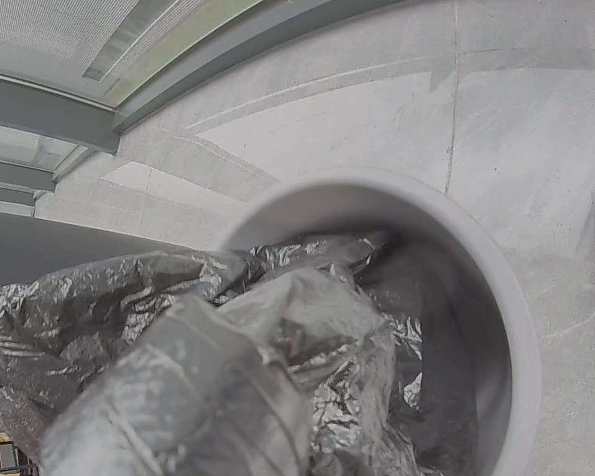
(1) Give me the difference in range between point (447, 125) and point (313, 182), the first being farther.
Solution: Roughly 21 centimetres
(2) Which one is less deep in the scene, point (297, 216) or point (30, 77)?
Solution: Point (297, 216)
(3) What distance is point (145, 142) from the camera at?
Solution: Roughly 95 centimetres
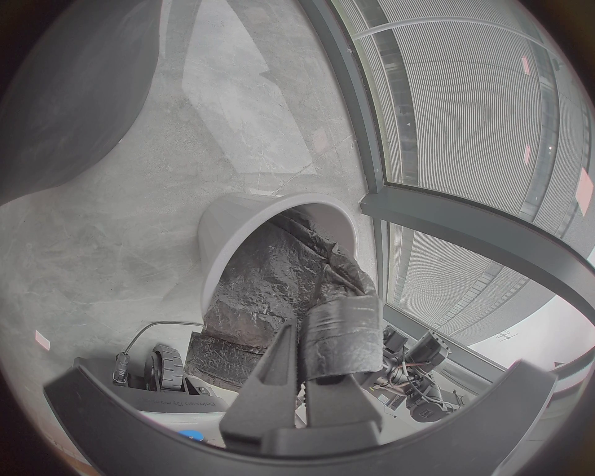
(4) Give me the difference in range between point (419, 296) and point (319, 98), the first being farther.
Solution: Roughly 69 centimetres
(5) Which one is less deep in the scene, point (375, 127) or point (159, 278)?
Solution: Point (159, 278)
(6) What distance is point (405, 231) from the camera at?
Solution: Roughly 75 centimetres
